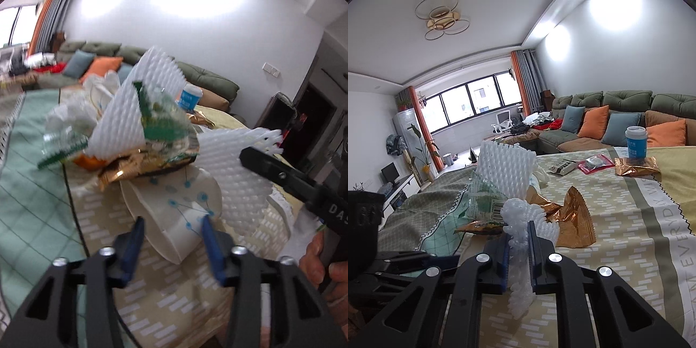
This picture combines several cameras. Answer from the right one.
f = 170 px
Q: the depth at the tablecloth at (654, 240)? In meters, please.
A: 0.140 meters
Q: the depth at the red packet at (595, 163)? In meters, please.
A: 0.355 meters
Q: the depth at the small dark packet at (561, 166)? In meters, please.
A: 0.379 meters
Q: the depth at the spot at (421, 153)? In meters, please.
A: 2.986 meters
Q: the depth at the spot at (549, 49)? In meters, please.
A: 2.613 meters
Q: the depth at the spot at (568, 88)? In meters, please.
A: 2.623 meters
